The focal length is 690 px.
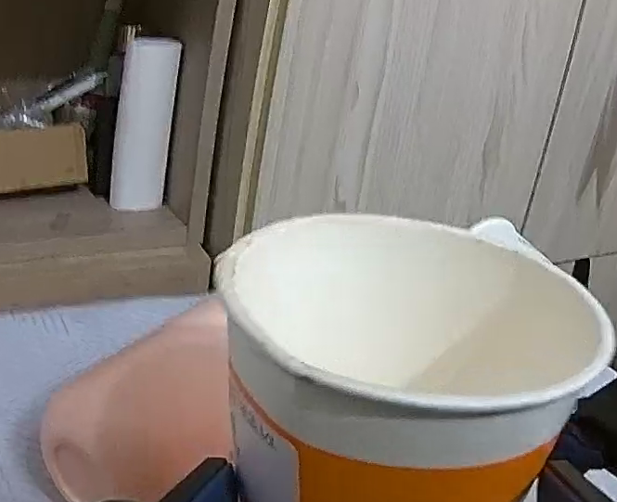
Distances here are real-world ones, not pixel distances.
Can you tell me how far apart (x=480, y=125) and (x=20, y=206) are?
0.51 metres

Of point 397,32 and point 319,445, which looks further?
point 397,32

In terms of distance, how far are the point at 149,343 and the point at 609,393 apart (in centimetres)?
16.2

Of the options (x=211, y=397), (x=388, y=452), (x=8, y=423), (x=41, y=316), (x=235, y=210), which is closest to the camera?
(x=388, y=452)

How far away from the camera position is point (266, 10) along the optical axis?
591 millimetres

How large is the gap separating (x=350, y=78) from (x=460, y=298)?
511 mm

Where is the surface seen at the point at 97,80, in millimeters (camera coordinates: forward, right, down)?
(784, -253, -205)

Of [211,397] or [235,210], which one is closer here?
[211,397]

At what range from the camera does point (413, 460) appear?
0.361 ft

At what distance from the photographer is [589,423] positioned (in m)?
0.17

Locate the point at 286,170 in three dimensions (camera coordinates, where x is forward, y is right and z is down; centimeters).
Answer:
(65.6, -2.2, -7.7)

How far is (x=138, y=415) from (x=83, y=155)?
22.15 inches

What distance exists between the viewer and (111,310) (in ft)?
1.22

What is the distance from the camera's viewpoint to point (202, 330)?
0.26 m

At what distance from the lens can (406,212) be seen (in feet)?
2.48

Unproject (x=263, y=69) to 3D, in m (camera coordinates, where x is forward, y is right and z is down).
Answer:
(0.610, -0.043, -0.164)

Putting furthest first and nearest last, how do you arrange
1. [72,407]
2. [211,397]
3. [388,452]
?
[211,397] → [72,407] → [388,452]

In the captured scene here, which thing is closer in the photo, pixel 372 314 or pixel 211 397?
pixel 372 314

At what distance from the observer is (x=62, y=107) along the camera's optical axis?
767 mm

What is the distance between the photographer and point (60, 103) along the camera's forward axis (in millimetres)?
764

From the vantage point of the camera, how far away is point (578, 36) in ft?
2.50

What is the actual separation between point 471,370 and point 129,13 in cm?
76.3

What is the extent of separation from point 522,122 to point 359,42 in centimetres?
25.8
